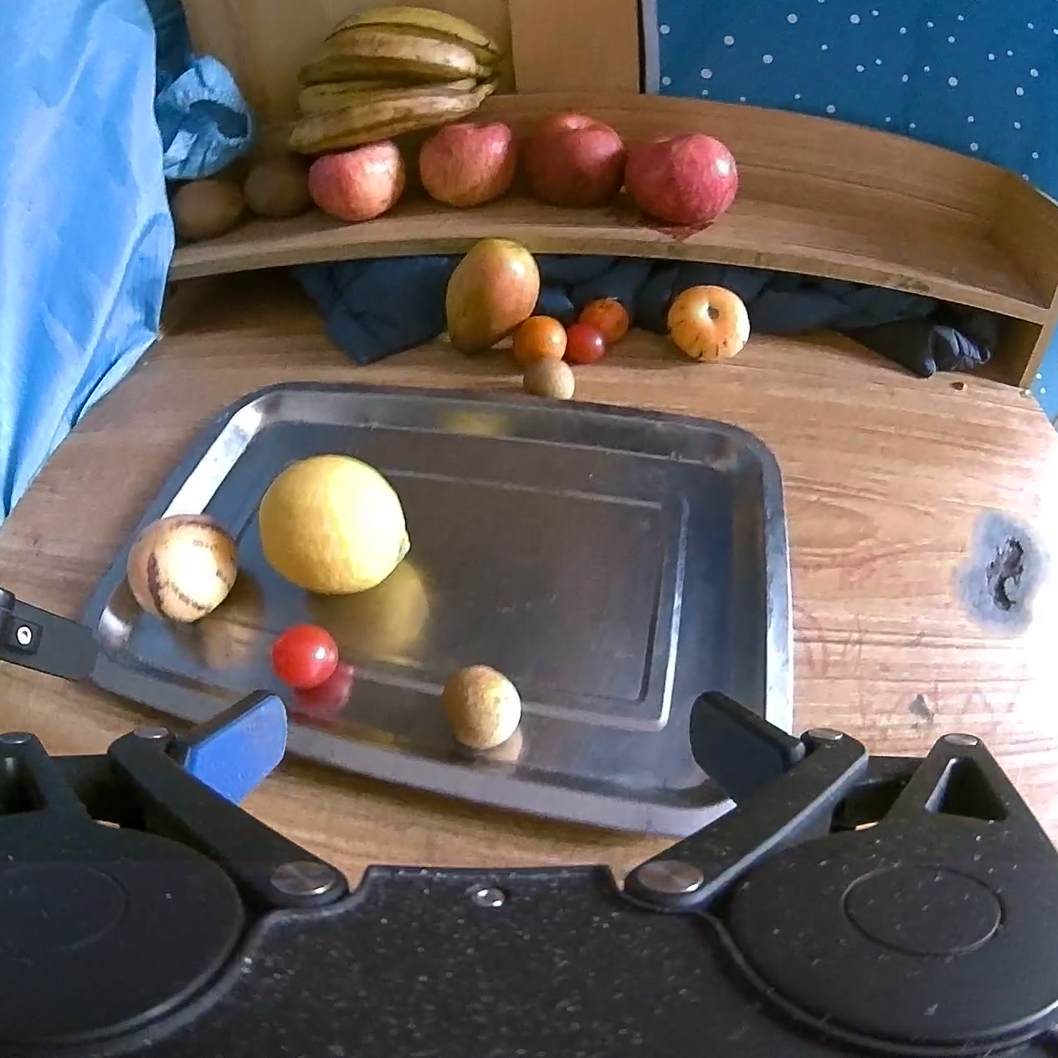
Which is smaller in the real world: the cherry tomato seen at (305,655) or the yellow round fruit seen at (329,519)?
The cherry tomato

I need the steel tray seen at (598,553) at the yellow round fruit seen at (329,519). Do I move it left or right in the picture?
Left

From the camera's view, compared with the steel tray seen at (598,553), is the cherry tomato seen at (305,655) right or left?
Left

